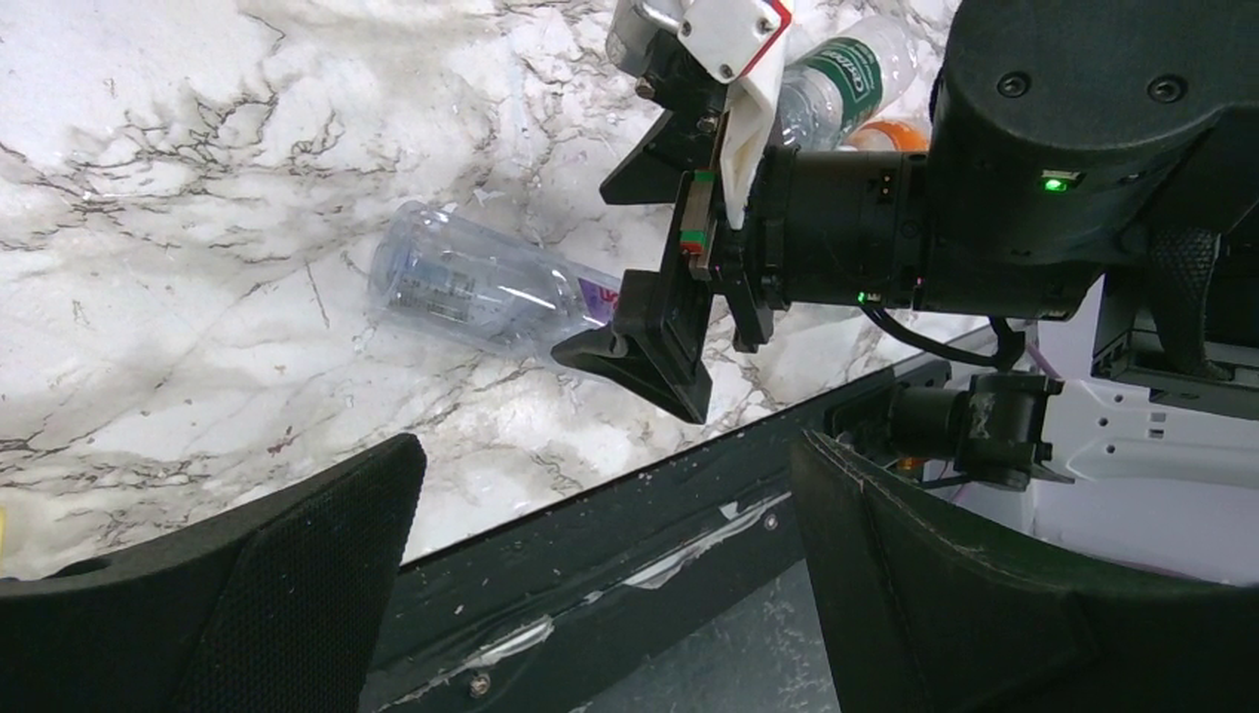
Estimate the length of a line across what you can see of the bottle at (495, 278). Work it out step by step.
Physical span ~ 6.1 cm
Opposite edges: (471, 345), (510, 239)
Span in the image = sqrt((510 - 471)**2 + (345 - 239)**2) = 113 px
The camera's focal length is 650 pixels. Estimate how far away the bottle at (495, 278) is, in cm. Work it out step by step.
Depth = focal length * physical span / span in the image = 650 * 6.1 / 113 = 35.1 cm
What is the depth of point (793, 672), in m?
0.517
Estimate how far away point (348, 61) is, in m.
0.293
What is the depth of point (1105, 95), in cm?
13.1
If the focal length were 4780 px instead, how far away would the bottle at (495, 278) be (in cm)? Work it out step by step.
Depth = focal length * physical span / span in the image = 4780 * 6.1 / 113 = 258.0 cm
